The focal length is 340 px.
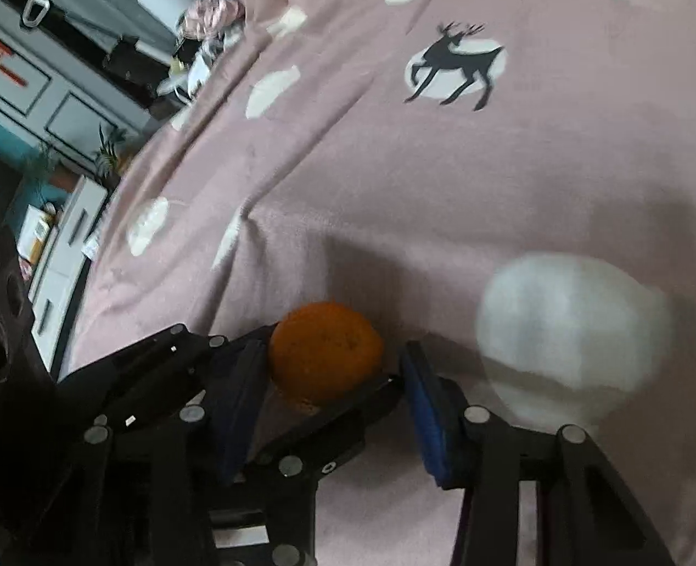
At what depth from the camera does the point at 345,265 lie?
0.469 ft

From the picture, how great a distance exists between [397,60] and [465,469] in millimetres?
247

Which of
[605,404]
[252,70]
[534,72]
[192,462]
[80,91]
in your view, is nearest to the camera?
[192,462]

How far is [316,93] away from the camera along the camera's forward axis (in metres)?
0.23

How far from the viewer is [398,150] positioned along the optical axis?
17.2 centimetres

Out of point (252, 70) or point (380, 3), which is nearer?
point (380, 3)

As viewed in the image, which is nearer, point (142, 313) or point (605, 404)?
point (605, 404)

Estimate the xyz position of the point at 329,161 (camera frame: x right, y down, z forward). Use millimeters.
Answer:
(-11, -72, 192)

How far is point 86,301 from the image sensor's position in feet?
1.09

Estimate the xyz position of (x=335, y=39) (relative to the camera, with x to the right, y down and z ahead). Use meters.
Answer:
(-0.010, -0.231, 0.261)

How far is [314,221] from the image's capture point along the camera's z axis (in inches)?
6.04

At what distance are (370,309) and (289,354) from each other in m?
0.04

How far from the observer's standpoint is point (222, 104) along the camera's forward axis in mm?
325

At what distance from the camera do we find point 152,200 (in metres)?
0.32

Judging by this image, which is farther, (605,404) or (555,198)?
(555,198)

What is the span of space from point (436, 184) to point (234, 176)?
16.5cm

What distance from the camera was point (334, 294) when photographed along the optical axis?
14.5 centimetres

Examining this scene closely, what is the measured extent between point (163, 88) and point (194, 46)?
99 mm

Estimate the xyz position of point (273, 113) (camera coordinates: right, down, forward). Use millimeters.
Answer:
(-62, -142, 253)

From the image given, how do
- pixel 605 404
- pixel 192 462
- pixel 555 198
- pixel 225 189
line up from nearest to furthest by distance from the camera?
pixel 192 462
pixel 605 404
pixel 555 198
pixel 225 189

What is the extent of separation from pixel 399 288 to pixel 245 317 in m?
0.08

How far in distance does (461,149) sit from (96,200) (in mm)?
2069

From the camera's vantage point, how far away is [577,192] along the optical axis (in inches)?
4.62
